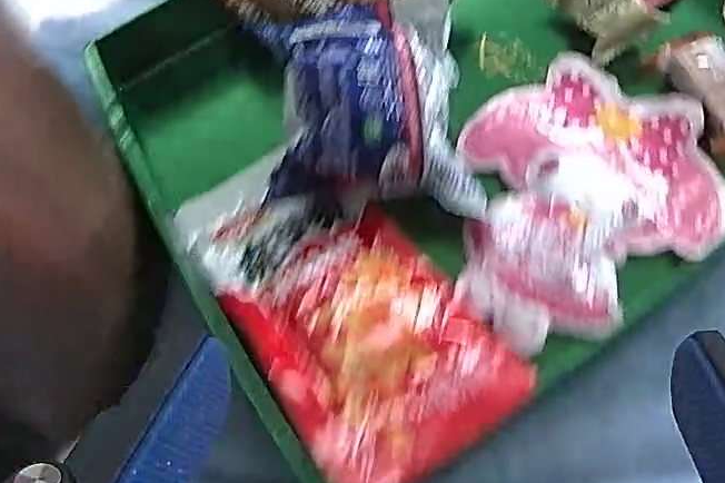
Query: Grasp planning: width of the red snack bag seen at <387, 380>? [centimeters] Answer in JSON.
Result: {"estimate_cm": 6.2}
